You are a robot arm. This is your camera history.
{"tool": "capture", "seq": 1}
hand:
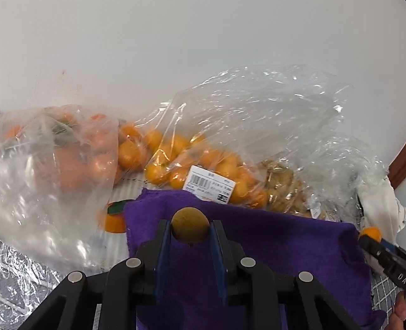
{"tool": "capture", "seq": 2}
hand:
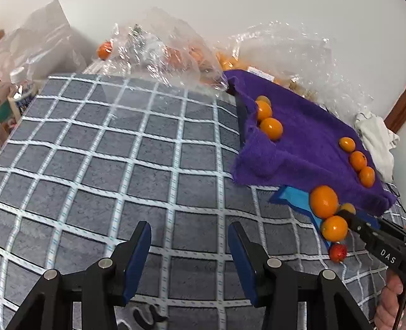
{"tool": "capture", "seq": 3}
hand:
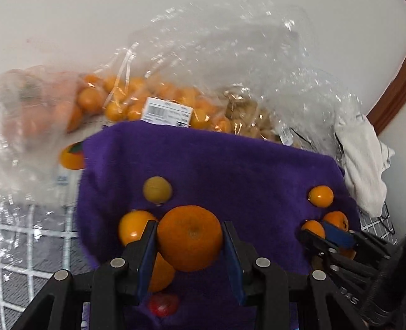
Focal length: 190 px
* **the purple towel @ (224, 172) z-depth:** 22.1 centimetres
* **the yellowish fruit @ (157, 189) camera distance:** 16.6 centimetres
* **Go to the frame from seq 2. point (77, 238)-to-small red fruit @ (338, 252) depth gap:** 4.9 centimetres
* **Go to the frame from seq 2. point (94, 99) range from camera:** 20.7 centimetres
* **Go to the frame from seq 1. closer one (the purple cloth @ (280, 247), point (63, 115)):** point (63, 115)
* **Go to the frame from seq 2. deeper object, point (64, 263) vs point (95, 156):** point (95, 156)
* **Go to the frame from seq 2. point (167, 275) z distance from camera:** 12.1 centimetres
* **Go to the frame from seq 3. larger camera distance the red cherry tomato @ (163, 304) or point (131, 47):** point (131, 47)
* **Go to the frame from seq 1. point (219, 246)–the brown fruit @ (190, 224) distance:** 3.0 centimetres
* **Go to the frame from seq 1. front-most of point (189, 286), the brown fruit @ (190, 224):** the brown fruit @ (190, 224)
